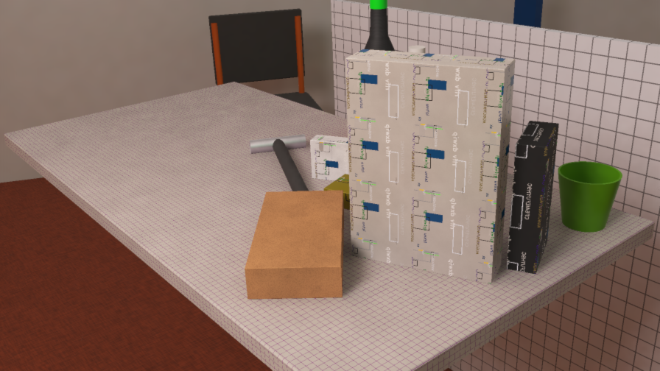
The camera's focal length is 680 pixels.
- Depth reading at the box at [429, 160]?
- 84.8 cm from the camera.
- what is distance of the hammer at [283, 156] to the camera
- Its depth is about 125.9 cm.
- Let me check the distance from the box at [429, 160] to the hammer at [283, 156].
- Roughly 46.1 cm in a straight line.
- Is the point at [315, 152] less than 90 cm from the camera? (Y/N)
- N.
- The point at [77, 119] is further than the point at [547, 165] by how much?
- The gap is 75.6 cm.
